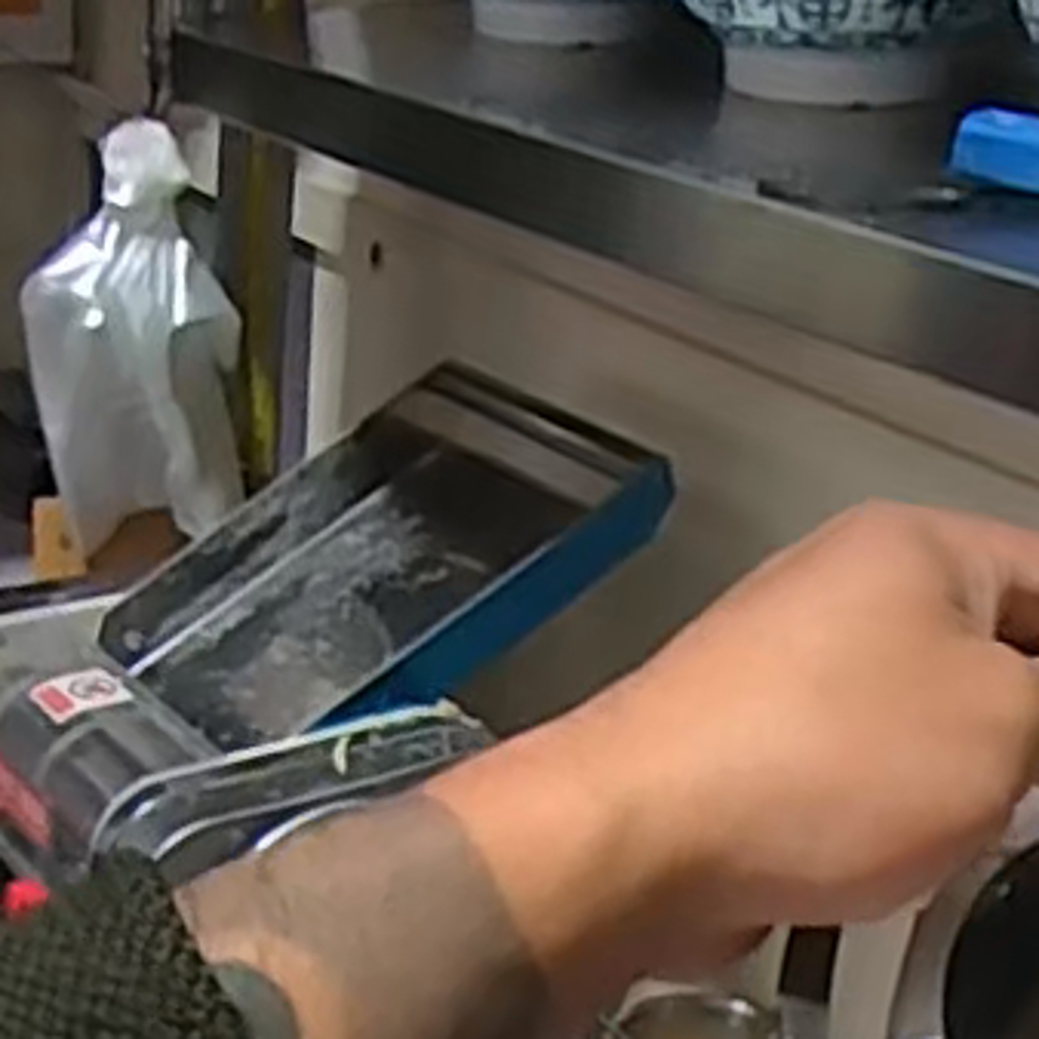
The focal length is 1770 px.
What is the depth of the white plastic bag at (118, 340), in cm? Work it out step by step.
Edge pixels: (112, 127), (201, 537)
Actual size ≈ 25.6 cm
Size in pixels = sqrt((201 - 112)^2 + (537 - 127)^2) = 420 px
Depth = focal length * actual size / size in pixels = 1770 * 25.6 / 420 = 107.9 cm
